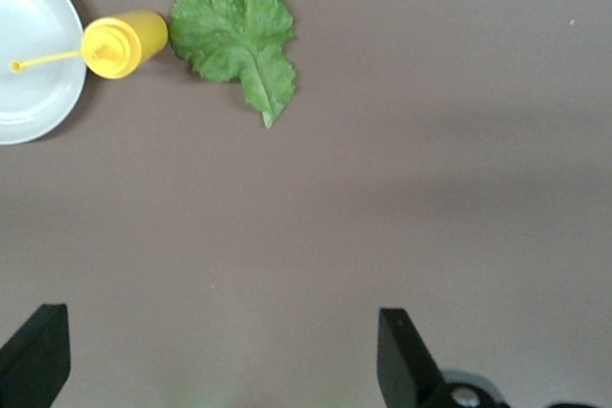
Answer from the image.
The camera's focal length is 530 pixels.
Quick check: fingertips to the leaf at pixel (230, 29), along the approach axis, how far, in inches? Approximately 15.2 in
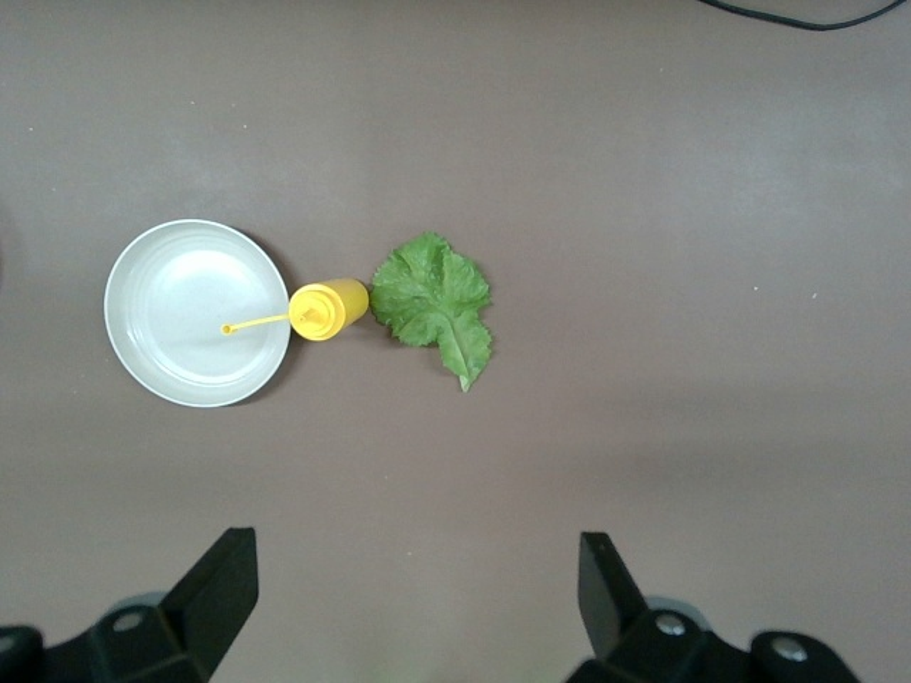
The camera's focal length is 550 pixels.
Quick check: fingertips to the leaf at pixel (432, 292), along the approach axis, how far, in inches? Approximately 16.9 in
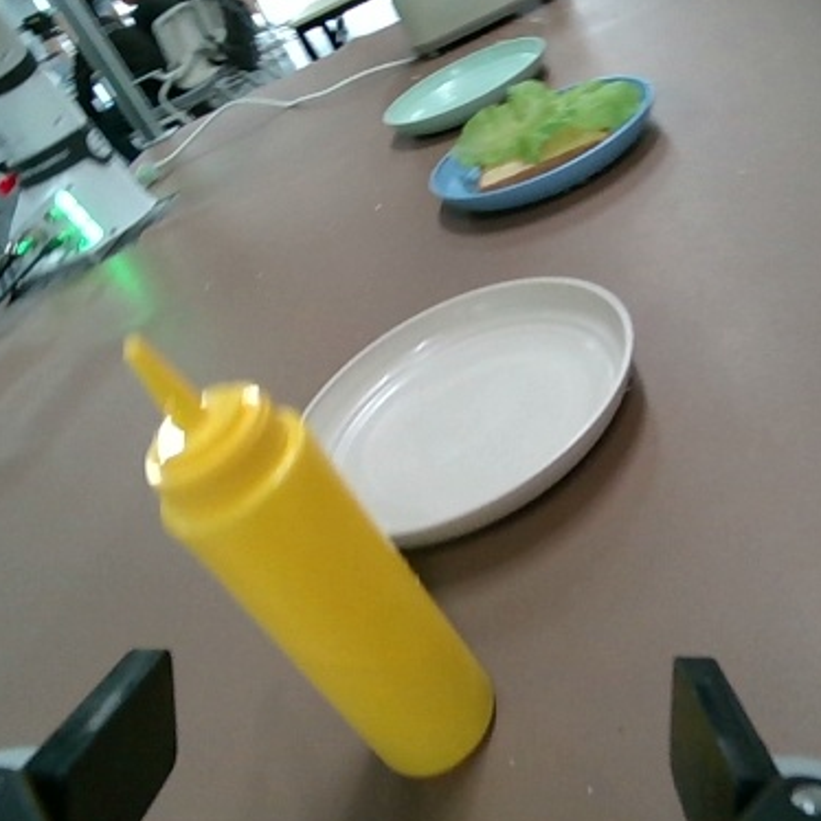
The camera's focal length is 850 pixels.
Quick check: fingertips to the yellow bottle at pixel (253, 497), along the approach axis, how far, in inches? Approximately 2.5 in
